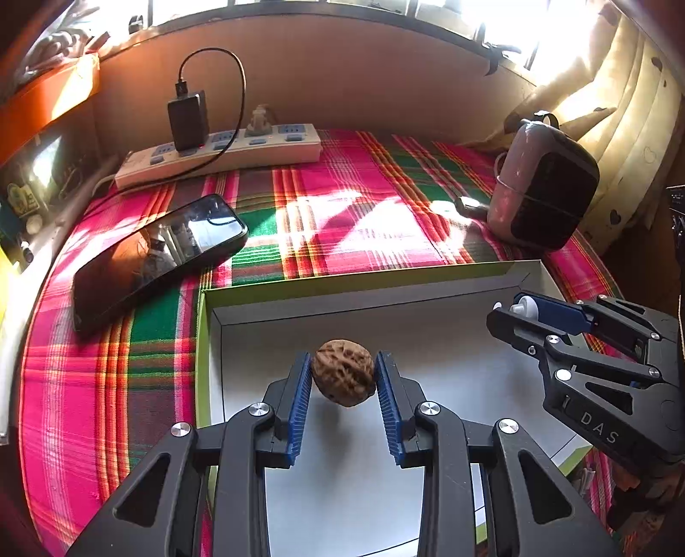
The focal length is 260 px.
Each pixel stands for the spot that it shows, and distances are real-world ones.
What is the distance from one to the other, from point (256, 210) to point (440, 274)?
158 millimetres

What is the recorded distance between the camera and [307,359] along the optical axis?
0.363 ft

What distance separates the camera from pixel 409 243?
0.209 metres

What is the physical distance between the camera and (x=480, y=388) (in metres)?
0.141

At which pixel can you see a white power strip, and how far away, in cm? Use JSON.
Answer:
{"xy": [226, 159], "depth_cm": 24.0}

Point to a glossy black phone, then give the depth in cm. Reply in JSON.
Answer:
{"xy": [159, 253], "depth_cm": 16.0}

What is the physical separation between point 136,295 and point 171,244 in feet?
0.157

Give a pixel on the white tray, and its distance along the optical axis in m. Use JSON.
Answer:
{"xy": [428, 300], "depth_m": 0.173}

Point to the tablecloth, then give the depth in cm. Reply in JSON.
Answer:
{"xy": [343, 214], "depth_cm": 22.0}

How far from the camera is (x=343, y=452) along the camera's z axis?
11.4cm

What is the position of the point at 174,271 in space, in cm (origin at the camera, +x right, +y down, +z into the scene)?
(-11.6, -1.4, 15.5)

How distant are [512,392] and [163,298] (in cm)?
24.5

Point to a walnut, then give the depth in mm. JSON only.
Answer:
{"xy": [343, 378], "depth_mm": 102}

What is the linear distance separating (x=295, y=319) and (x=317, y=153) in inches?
8.05

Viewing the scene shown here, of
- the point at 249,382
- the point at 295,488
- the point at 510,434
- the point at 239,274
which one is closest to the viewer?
the point at 510,434

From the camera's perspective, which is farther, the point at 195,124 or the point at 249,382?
the point at 195,124

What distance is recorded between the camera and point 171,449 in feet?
0.170

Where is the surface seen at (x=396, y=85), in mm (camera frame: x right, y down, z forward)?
(88, -336, 327)

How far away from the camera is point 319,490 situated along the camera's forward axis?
10.0cm

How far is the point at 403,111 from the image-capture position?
1.205 feet

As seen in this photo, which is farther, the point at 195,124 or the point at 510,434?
the point at 195,124

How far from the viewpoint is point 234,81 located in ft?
0.922
